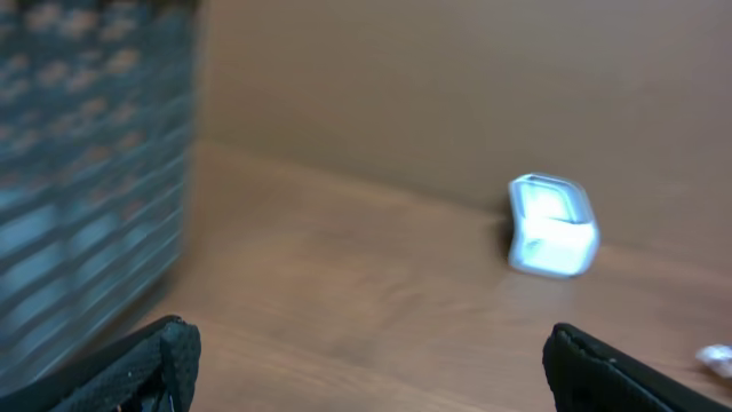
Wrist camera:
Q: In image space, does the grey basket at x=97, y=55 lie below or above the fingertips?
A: Above.
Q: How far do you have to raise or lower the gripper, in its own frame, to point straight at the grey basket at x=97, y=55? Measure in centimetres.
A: 6.0 centimetres up.
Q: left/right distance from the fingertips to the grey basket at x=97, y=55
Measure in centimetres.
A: 13.0 centimetres to the left.
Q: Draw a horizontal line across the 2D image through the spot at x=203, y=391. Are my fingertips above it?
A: Yes.
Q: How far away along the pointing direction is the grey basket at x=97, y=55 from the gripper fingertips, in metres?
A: 0.122 metres.
